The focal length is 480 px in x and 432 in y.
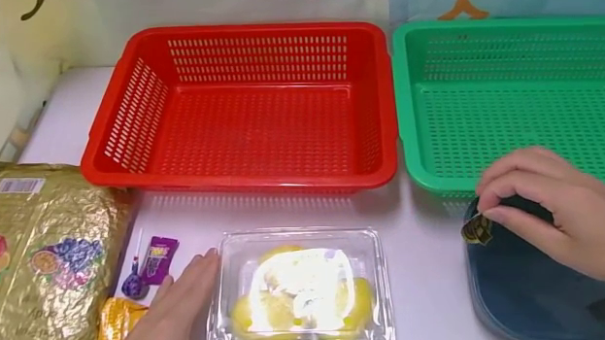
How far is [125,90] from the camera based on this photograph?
595 mm

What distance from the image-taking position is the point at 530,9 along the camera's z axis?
604 mm

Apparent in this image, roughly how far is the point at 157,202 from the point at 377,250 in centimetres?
28.3

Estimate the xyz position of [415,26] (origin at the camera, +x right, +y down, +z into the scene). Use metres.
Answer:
(0.147, -0.205, 0.601)

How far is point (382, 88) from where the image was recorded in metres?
0.56

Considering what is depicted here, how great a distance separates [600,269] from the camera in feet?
1.22

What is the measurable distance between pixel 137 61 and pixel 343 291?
0.41 m

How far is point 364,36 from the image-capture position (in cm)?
59.9

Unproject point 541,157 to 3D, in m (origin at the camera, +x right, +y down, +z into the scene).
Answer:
(0.194, -0.012, 0.398)

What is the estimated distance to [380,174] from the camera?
50.3 cm

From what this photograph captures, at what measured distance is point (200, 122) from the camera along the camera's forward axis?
0.67 m

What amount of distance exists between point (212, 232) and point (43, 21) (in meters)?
0.40

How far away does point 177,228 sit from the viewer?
59.2cm

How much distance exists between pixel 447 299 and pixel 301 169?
22.9 centimetres

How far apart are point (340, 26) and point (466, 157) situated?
245 mm

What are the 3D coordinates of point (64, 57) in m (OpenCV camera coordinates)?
(-0.369, -0.192, 0.714)

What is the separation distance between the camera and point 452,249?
55.5 centimetres

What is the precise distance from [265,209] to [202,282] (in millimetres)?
148
